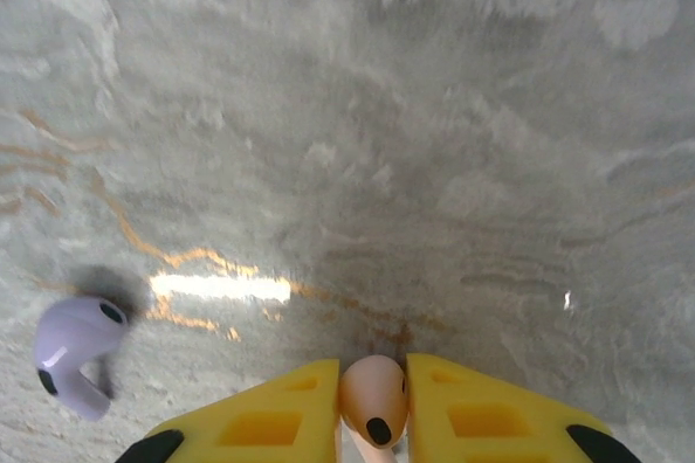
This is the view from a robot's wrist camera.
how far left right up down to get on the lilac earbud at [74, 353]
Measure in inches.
Adjust 2.4 inches to the left and 0.3 inches up.

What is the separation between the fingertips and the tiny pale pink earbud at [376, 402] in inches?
The tiny pale pink earbud at [376, 402] is 0.3 inches away.

